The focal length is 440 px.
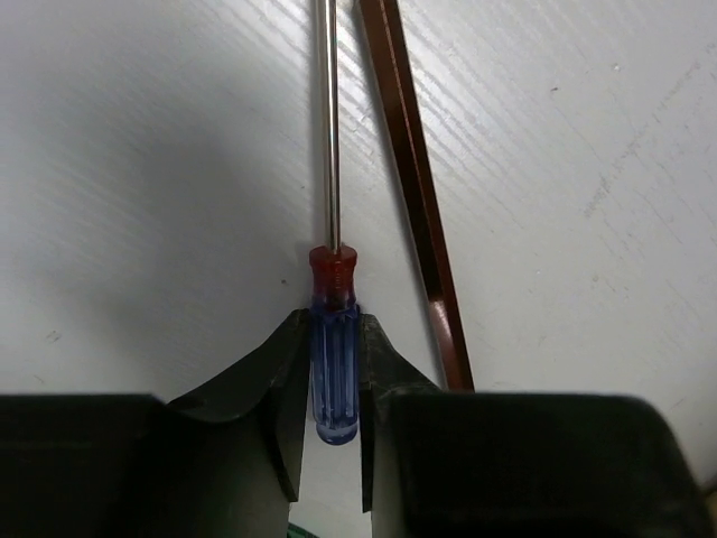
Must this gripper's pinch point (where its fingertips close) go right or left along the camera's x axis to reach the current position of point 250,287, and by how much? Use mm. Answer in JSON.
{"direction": "left", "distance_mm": 27}

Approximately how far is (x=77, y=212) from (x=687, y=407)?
261 millimetres

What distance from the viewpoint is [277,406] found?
0.079 m

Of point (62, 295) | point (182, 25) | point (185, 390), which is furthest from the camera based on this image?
point (185, 390)

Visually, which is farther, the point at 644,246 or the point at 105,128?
the point at 644,246

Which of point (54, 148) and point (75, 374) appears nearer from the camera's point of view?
point (54, 148)

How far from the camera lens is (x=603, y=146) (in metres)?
0.145

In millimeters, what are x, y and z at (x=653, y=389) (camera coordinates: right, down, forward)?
(136, 52, 195)

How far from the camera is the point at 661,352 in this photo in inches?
7.35

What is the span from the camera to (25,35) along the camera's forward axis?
10.7 centimetres

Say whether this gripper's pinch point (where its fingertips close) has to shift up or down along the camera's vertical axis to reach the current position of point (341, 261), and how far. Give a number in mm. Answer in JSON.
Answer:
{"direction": "up", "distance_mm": 20}

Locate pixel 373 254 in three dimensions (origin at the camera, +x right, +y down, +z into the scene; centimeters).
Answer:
(0.8, -0.6, 14.6)

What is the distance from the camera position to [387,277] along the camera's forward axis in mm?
150

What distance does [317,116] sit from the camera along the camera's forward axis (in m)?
0.126

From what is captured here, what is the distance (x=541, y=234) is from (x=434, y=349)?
5.6 centimetres

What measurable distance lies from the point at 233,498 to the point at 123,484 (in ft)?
0.099

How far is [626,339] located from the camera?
18.0cm

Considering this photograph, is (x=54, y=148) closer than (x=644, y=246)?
Yes

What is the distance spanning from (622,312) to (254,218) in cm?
14.7

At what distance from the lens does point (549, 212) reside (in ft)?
0.496

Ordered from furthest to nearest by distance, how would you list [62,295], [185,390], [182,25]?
1. [185,390]
2. [62,295]
3. [182,25]

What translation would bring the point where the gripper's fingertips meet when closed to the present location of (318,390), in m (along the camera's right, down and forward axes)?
(-0.006, 0.024, 0.003)

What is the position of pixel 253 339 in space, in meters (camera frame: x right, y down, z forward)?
(-0.033, 0.022, 0.150)

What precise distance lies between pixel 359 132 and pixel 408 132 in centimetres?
1.4

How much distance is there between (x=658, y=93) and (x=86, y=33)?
0.169 metres

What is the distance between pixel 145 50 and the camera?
0.370 ft

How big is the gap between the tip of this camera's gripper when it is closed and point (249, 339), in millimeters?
30
